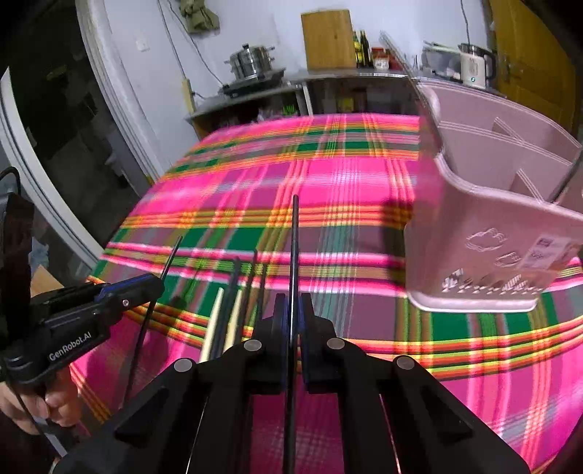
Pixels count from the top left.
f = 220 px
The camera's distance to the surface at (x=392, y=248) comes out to 188 millimetres.
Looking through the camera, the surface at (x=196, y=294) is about 207 millimetres away.
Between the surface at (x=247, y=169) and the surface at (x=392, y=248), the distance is 258 millimetres.
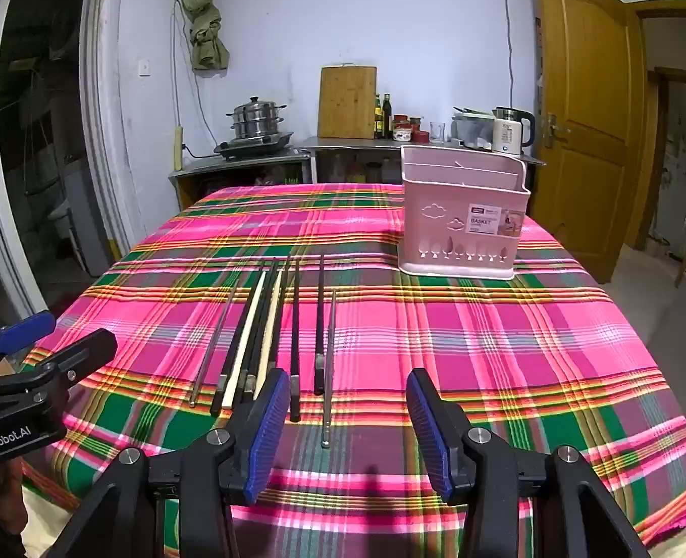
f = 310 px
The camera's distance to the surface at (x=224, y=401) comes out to 209 millimetres.
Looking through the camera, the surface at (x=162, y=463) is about 62 millimetres away.
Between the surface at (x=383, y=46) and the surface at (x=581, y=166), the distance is 1271 millimetres.
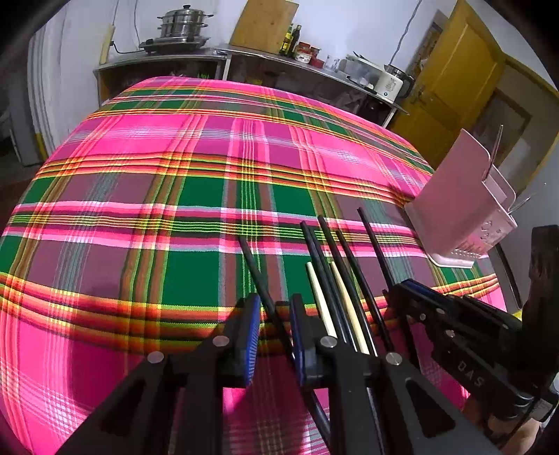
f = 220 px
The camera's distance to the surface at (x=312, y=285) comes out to 145 millimetres.
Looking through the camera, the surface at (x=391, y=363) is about 61 millimetres away.
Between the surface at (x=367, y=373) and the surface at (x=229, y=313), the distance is 83 millimetres.
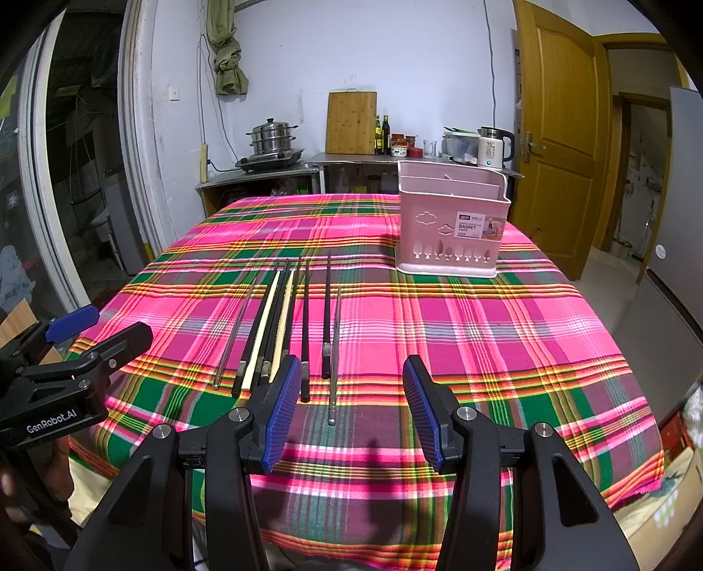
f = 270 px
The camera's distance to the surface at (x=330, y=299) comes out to 316 millimetres.
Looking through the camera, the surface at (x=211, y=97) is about 1204 millimetres away.
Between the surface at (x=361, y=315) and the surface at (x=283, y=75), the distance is 1867 millimetres.
